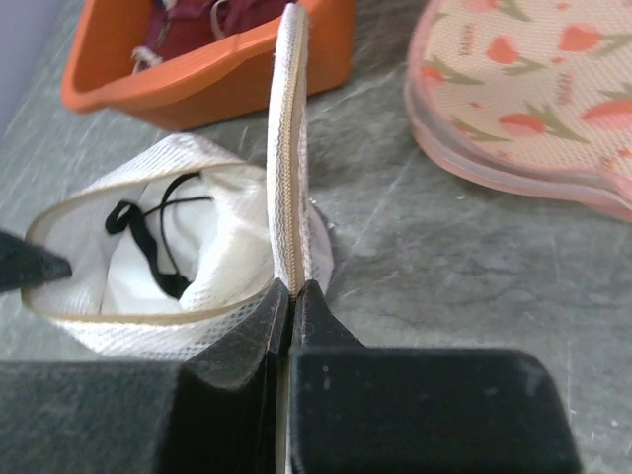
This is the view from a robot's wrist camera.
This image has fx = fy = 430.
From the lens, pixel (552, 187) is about 0.244 m away.
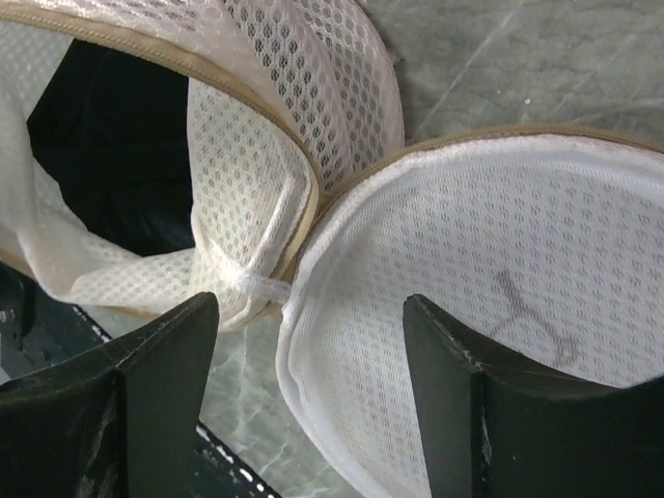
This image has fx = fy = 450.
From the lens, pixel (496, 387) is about 0.070 m away.
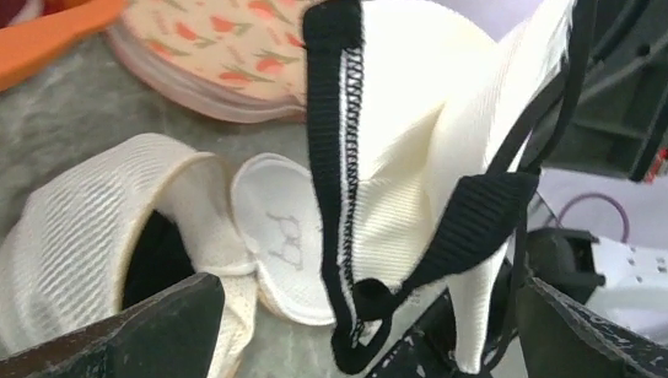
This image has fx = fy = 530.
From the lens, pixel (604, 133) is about 0.261 m away.
